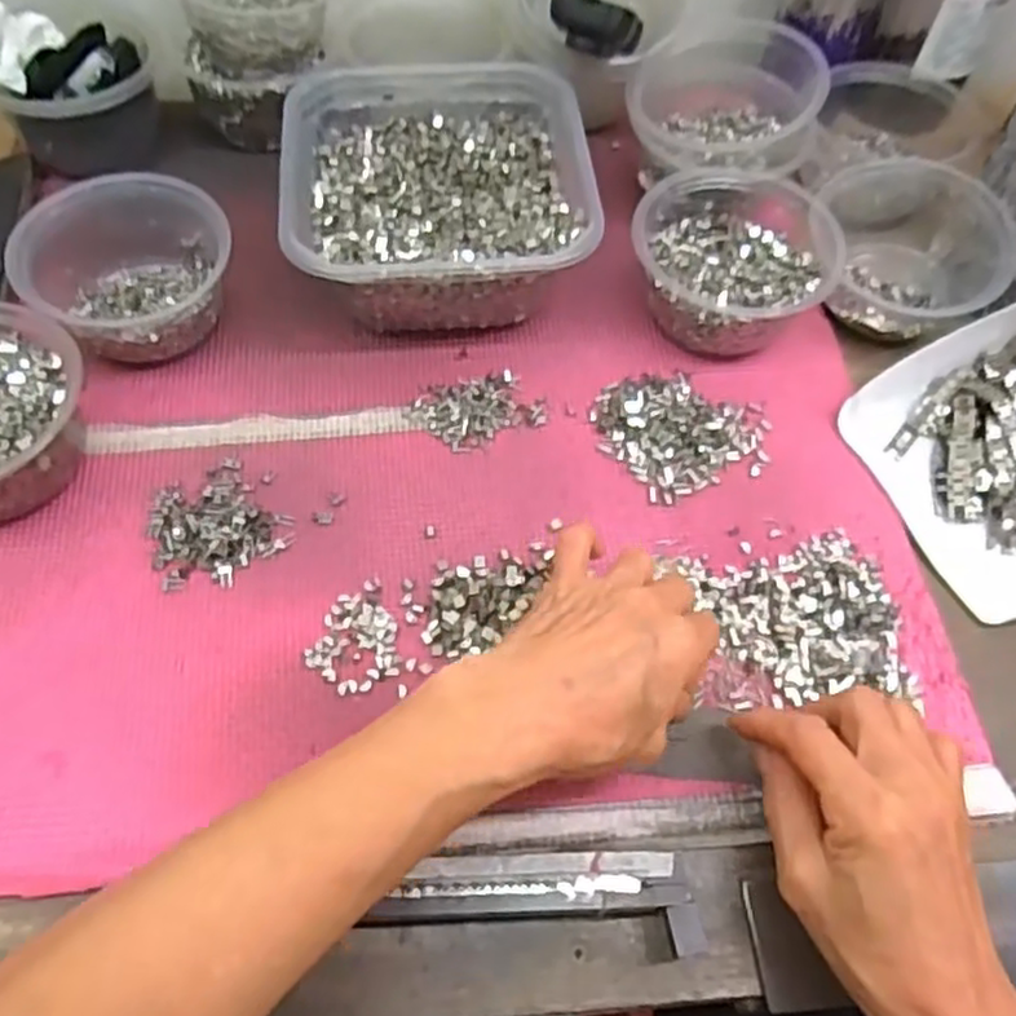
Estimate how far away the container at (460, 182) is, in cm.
51.3
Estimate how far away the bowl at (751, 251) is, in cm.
50.4
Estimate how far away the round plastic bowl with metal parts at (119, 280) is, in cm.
48.0
